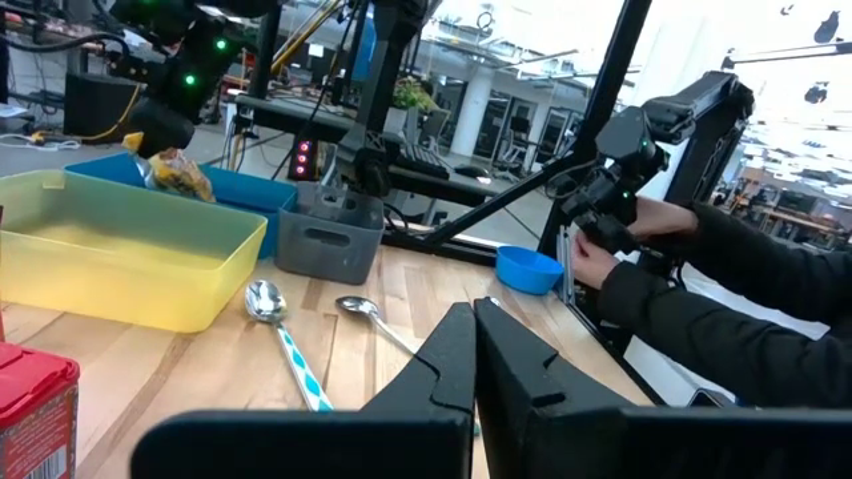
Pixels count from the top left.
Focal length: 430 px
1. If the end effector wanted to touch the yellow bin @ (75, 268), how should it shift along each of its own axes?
Left 305 millimeters, down 85 millimeters, forward 228 millimeters.
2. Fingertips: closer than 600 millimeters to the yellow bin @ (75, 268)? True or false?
True.
